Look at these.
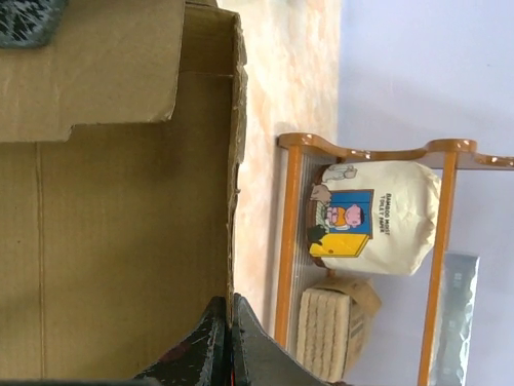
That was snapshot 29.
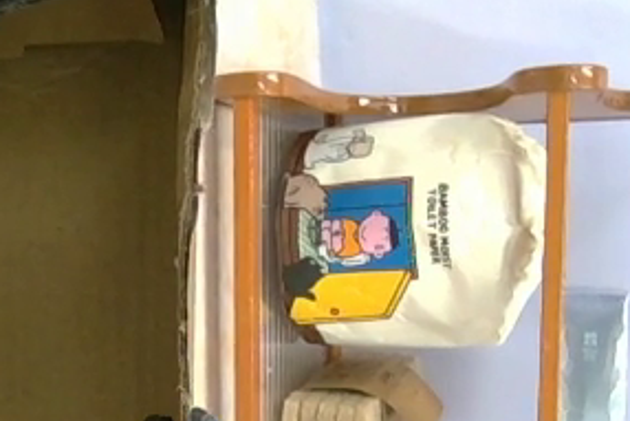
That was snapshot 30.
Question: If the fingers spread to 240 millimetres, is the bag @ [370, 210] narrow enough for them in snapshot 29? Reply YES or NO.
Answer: YES

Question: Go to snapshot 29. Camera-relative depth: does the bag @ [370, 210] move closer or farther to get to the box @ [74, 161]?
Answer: closer

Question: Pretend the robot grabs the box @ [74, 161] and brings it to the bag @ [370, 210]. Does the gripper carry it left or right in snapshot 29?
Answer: right

